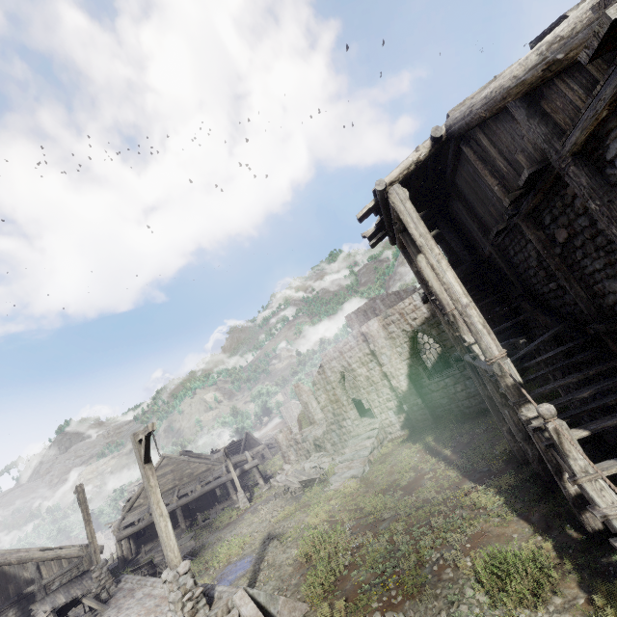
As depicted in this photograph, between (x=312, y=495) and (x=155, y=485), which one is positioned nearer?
(x=155, y=485)

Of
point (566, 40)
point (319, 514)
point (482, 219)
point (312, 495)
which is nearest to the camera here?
point (566, 40)

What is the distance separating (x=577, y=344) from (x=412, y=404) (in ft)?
44.0

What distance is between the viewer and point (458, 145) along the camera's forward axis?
318 inches

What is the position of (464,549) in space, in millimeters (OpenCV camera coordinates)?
(3935, 6103, 7797)

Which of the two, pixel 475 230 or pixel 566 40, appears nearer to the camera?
pixel 566 40

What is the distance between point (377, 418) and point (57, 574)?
72.1 feet

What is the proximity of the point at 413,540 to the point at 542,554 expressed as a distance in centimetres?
400

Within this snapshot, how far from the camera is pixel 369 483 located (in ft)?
55.0

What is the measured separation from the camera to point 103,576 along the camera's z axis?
45.1 feet

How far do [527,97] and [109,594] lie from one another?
20.7m

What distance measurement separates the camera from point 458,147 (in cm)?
818

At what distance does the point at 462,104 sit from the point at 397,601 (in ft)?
39.9

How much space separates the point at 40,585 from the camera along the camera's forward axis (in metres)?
18.1

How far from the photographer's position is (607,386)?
19.6 ft

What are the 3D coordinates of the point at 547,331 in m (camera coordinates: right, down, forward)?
(6.77, 0.64, 8.75)

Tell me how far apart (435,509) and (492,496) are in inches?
75.1

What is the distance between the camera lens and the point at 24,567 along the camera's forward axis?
59.9ft

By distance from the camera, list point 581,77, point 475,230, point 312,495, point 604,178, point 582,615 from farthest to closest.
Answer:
point 312,495
point 475,230
point 582,615
point 604,178
point 581,77

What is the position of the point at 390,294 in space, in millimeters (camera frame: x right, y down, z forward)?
(11072, -1878, 41438)

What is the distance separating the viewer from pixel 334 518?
554 inches

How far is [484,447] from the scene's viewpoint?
1344 cm

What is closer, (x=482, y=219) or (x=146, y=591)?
(x=482, y=219)
